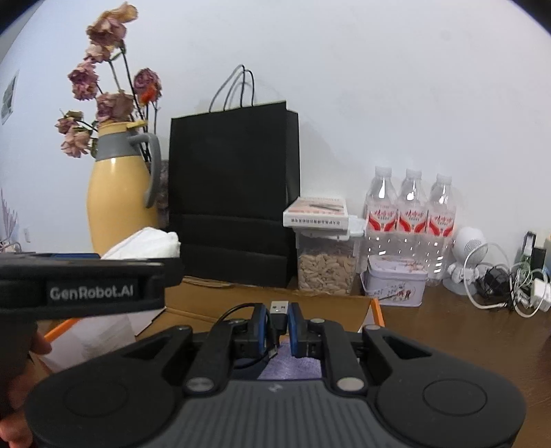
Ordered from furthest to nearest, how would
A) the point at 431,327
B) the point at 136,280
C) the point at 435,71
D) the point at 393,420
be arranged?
the point at 435,71, the point at 431,327, the point at 136,280, the point at 393,420

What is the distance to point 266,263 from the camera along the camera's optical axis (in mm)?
452

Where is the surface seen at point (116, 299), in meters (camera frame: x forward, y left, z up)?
(0.103, 0.077, -0.025)

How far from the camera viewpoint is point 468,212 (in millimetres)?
428

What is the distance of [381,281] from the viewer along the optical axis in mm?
387

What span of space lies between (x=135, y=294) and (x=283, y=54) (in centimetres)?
54.4

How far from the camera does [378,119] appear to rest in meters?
0.43

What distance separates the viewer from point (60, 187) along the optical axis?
0.74 metres

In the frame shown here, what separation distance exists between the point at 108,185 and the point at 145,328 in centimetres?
23.3

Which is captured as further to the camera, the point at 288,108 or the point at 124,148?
the point at 288,108

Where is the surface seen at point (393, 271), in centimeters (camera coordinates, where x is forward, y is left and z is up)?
(38.3, -18.9, -3.6)

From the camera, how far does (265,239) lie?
0.44 meters

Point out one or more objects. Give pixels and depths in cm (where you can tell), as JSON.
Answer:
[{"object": "black USB cable", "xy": [279, 315]}, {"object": "cluttered brown table", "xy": [448, 331], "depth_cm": 31.3}]

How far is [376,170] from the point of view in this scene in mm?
439

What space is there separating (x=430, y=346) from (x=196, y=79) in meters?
0.70

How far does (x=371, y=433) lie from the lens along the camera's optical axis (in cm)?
3.8

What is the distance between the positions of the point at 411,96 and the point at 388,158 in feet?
0.48

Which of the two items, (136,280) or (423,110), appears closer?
(136,280)
